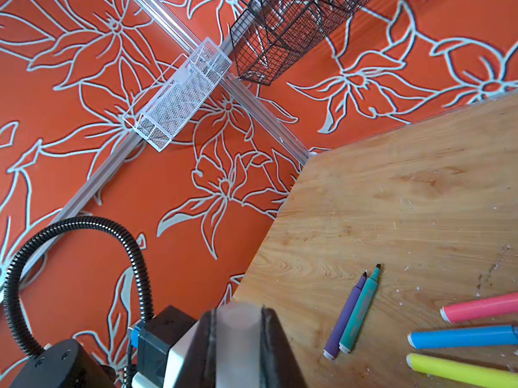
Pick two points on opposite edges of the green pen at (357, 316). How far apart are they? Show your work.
True size ≈ 12.4 cm
Edge pixels: (343, 352), (378, 264)
Size in pixels = √((378 - 343)² + (352 - 264)²) = 95 px
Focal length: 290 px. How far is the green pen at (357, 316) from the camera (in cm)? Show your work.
Depth = focal length × true size / size in pixels = 290 × 12.4 / 95 = 37.9 cm
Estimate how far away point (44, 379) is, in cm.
20.0
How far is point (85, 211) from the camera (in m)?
0.669
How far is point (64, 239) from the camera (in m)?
0.642
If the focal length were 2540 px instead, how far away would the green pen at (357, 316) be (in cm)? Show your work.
Depth = focal length × true size / size in pixels = 2540 × 12.4 / 95 = 331.5 cm
